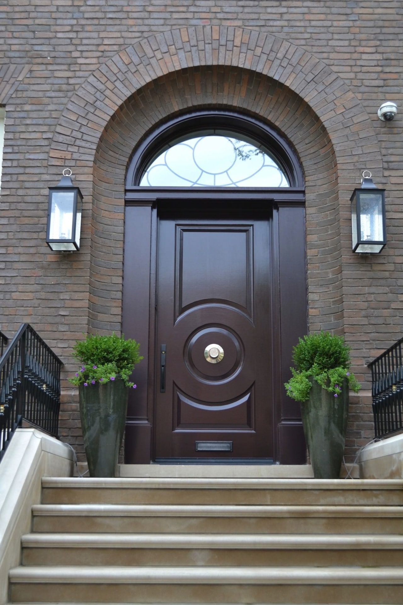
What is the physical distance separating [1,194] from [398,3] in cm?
428

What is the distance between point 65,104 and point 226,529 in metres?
4.21

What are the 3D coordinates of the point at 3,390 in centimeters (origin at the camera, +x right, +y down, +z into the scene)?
(-126, 56, 411)

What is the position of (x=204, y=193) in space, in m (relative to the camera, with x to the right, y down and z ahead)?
(0.03, -1.05, 6.25)

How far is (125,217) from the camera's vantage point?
6.20 meters

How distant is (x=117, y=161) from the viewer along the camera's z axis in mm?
6234

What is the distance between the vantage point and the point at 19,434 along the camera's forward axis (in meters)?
4.18

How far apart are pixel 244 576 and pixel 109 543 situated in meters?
0.79

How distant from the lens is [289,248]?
20.2 feet

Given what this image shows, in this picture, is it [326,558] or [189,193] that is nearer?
[326,558]

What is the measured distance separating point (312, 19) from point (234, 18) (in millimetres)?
764

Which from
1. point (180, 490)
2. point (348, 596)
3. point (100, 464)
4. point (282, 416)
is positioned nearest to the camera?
point (348, 596)

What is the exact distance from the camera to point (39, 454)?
4176 mm

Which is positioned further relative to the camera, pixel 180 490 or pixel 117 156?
pixel 117 156

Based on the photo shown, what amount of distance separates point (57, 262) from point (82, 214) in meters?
0.51

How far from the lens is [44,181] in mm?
5984

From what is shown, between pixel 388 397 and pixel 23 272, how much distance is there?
332cm

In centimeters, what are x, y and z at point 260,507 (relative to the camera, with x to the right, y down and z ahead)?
(36, 126, 395)

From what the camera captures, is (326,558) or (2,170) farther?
(2,170)

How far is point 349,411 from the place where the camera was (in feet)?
18.1

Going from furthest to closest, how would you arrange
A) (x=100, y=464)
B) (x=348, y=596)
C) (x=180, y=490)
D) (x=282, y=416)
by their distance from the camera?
(x=282, y=416)
(x=100, y=464)
(x=180, y=490)
(x=348, y=596)

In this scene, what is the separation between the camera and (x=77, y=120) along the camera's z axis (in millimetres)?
6086

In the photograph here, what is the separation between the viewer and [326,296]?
19.4 ft
